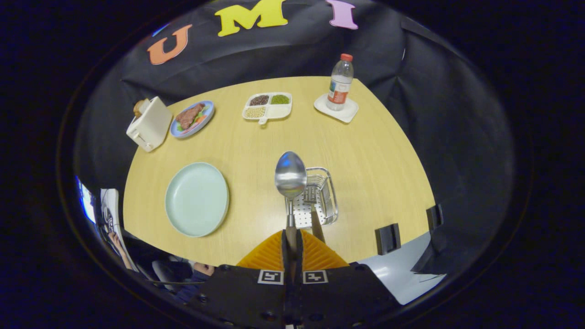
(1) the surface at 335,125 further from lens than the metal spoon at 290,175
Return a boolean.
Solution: True
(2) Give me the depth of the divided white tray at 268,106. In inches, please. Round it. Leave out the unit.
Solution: 17
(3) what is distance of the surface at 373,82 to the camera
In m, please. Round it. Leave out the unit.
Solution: 0.66
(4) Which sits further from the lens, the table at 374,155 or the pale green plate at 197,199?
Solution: table
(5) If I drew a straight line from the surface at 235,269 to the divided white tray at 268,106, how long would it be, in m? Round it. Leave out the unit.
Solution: 0.49
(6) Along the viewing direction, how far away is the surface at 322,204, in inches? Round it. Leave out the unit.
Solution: 12
